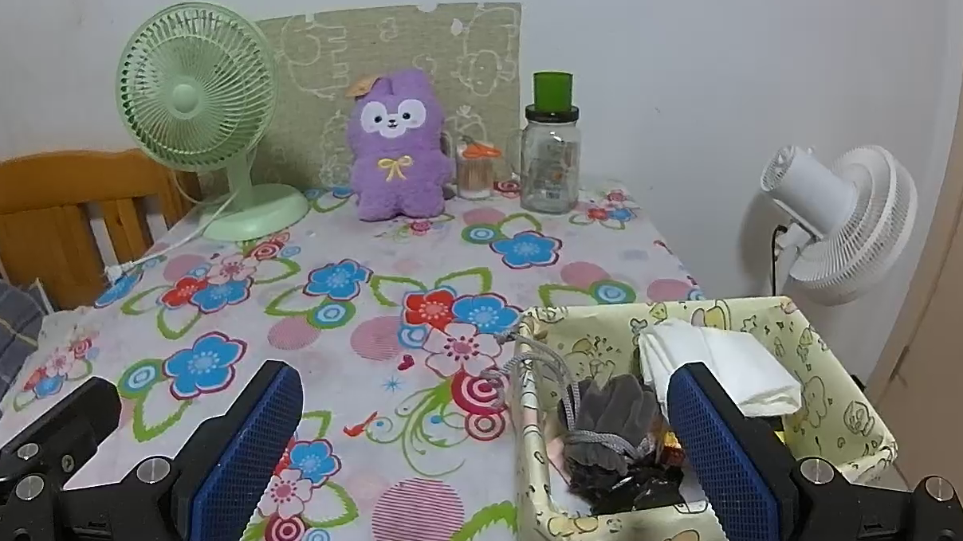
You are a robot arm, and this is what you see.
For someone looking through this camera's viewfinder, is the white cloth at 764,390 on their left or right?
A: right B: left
A
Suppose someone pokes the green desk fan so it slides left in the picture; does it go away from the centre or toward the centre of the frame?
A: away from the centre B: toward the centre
A
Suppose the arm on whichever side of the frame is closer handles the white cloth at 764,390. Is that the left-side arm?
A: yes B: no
B
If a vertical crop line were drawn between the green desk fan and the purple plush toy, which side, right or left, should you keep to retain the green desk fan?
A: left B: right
A
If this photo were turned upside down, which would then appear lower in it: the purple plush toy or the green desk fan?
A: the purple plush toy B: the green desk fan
B
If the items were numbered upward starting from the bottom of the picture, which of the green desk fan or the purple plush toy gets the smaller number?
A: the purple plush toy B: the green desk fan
A
